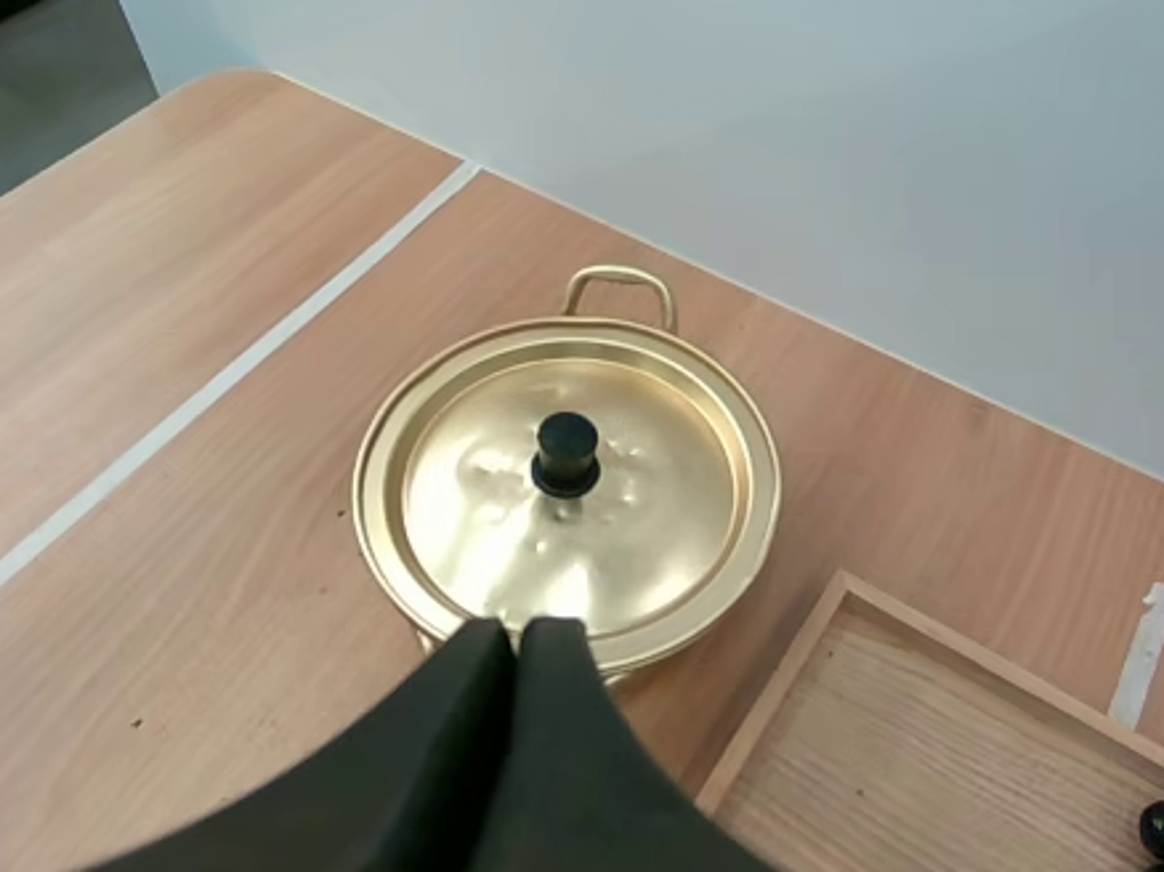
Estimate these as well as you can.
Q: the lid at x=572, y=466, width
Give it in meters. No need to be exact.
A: About 0.17 meters.
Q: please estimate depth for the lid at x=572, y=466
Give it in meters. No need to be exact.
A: About 0.40 meters.
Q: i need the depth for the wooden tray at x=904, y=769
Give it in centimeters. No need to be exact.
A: About 41 centimeters.
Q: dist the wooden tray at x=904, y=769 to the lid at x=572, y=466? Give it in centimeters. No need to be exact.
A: About 18 centimeters.
